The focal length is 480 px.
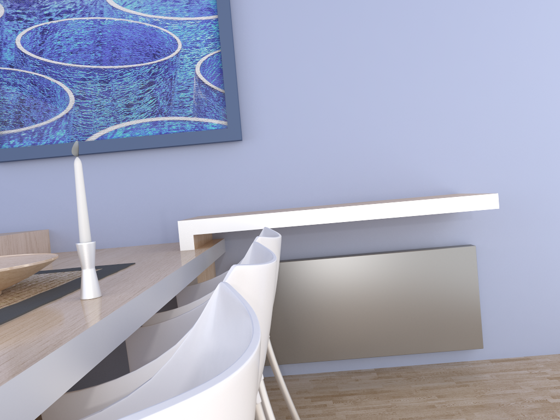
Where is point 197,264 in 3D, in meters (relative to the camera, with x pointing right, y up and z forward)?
(-0.29, -0.19, 1.71)

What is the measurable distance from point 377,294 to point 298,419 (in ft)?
2.38

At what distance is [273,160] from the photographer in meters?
2.42

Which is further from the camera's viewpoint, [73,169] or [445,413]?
[73,169]

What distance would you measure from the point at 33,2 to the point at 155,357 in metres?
1.95

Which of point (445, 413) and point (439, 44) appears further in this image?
point (439, 44)

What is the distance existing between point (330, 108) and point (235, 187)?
61 cm

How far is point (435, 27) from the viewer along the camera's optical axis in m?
2.38

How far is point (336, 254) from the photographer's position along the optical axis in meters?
2.42

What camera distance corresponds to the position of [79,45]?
7.71ft

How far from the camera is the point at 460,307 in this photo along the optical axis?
2.34 meters

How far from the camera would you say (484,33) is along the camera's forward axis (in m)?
2.38

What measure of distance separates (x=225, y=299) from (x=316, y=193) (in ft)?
5.87

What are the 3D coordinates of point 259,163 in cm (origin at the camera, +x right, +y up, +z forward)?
(-10, 23, 242)

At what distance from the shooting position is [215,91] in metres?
2.35

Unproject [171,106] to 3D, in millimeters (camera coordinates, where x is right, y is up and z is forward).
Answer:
(-524, 502, 2352)

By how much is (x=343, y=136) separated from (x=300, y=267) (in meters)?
0.68

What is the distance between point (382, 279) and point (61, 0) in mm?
2057

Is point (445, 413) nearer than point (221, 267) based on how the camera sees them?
Yes

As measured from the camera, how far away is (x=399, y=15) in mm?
2383

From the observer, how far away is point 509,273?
2412 millimetres
